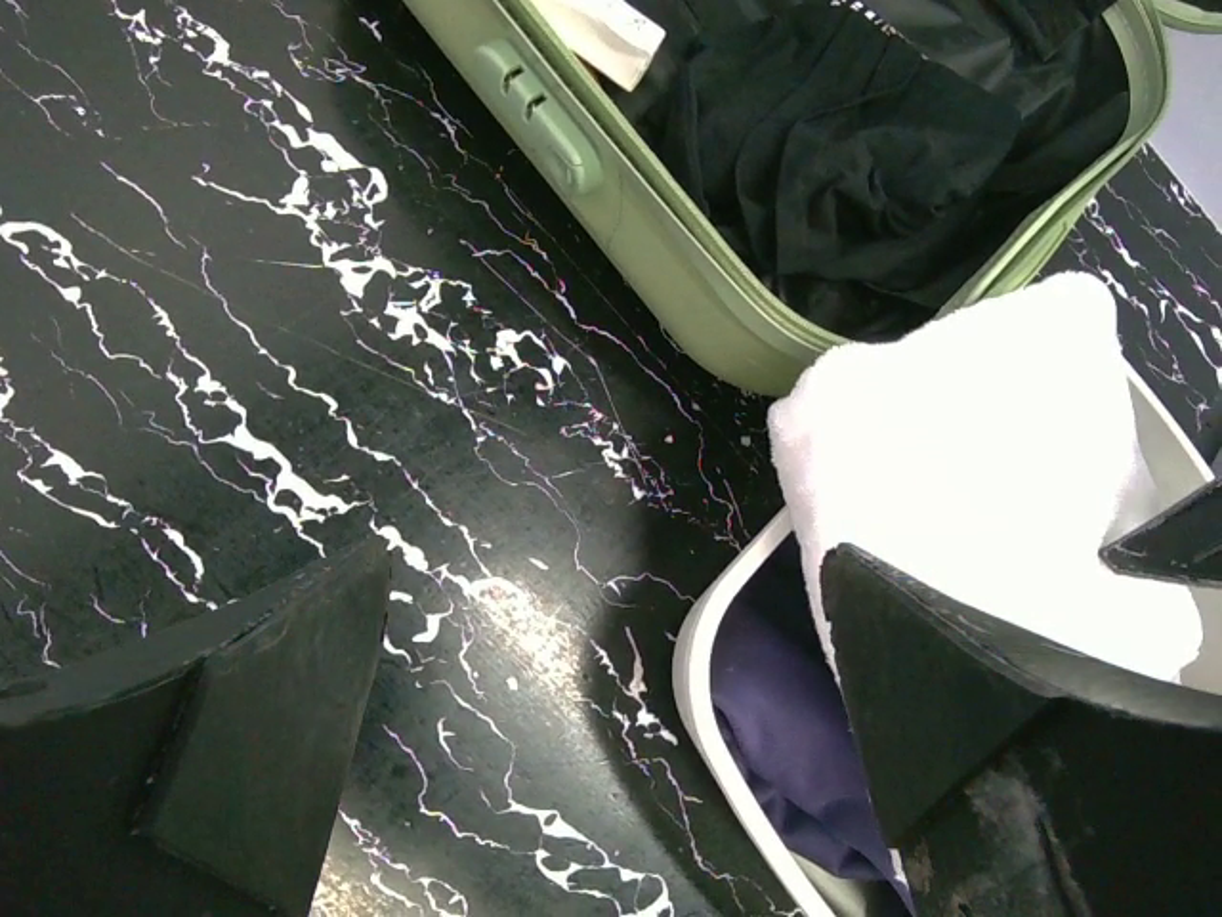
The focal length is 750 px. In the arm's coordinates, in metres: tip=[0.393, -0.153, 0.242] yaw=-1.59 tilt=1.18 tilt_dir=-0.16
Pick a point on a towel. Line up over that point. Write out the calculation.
Towel: pixel (965, 449)
Spot straight below the gripper: (453, 632)
Offset right in the image ≈ 0.187 m
Offset up in the image ≈ 0.072 m
Image right, in the arm's axes = (cos(yaw), sin(yaw)) = (cos(-1.59), sin(-1.59)) = (-0.019, -1.000)
Image up, in the arm's axes = (-sin(yaw), cos(yaw)) = (1.000, -0.019)
Move = offset right · image right + offset up · image up = 0.187 · (-0.019, -1.000) + 0.072 · (1.000, -0.019) = (0.068, -0.188) m
Target = tip + move = (0.393, -0.153) + (0.068, -0.188) = (0.461, -0.341) m
Distance to move = √(0.068² + (-0.188)²) = 0.200 m
Lined up before moving (within 0.02 m)? 0.200 ≥ 0.02, so no
